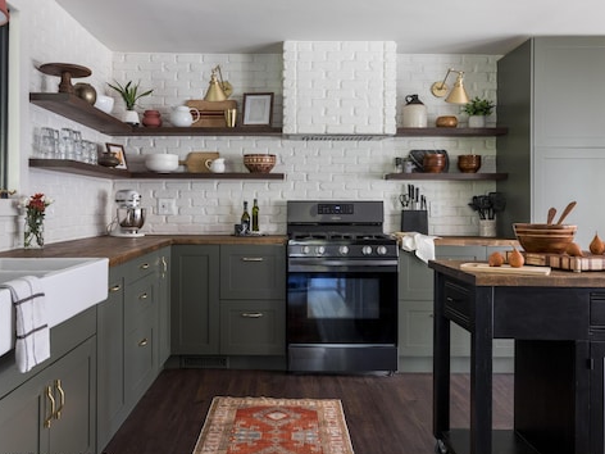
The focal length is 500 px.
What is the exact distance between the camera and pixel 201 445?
8.04 ft

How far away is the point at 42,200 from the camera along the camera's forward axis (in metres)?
2.62

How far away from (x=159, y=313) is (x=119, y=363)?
777mm

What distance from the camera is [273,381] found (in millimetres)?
3426

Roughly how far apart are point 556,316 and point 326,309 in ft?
6.04

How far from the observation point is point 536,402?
2284mm

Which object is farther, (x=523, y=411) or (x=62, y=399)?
(x=523, y=411)

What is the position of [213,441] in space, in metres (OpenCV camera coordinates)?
(-0.45, 1.07, 2.49)

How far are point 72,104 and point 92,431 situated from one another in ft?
5.77

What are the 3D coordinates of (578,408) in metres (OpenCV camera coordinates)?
(1.03, 0.68, 1.93)

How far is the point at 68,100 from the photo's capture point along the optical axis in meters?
2.70

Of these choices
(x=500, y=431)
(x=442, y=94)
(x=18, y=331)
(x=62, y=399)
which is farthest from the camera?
(x=442, y=94)

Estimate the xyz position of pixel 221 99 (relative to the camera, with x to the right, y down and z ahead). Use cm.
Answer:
(-66, -103, 397)

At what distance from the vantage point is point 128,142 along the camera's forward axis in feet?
13.5

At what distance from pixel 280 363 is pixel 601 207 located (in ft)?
8.57

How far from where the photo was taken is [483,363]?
192cm

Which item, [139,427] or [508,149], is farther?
[508,149]

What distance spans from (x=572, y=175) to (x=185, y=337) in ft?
10.0

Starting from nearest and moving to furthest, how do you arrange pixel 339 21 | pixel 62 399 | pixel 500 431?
pixel 62 399 → pixel 500 431 → pixel 339 21

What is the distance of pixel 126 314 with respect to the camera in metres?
2.55

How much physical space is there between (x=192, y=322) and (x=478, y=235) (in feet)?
7.95

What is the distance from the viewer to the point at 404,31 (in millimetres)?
3655
